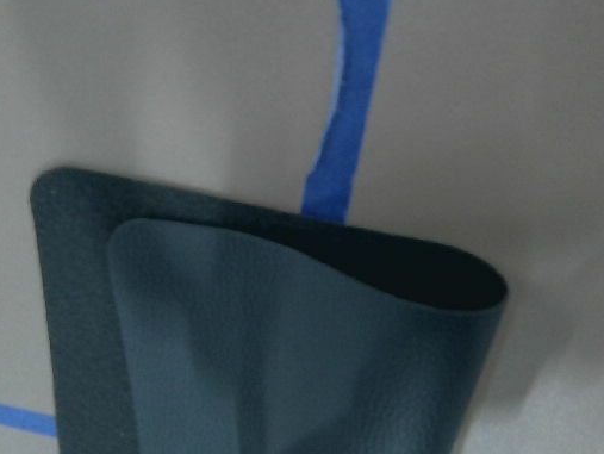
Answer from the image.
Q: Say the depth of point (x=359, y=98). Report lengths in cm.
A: around 11.4 centimeters
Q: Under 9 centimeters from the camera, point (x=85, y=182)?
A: no
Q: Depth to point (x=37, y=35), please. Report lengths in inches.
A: around 4.6 inches
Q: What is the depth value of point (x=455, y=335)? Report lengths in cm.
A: around 11.8 centimeters
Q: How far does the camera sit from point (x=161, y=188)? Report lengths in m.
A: around 0.132 meters
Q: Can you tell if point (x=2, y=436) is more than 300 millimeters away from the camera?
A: no
